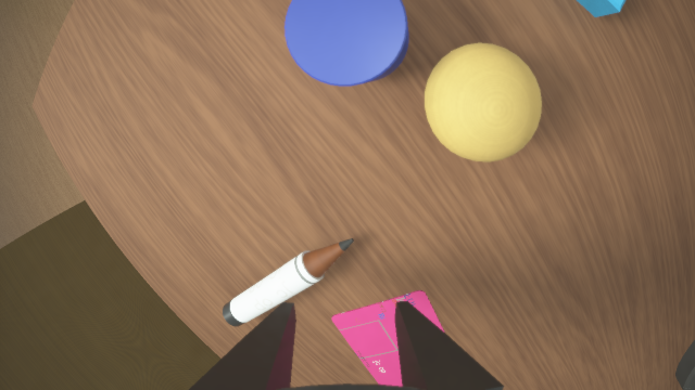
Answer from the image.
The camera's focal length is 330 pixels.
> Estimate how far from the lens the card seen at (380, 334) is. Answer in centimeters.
16.9 cm
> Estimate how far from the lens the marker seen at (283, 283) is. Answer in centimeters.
15.0 cm
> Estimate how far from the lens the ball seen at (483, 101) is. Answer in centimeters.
8.3 cm
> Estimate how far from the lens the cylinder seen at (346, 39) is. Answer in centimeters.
8.5 cm
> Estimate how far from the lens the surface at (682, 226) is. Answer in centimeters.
11.2 cm
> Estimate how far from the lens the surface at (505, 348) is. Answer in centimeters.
16.0 cm
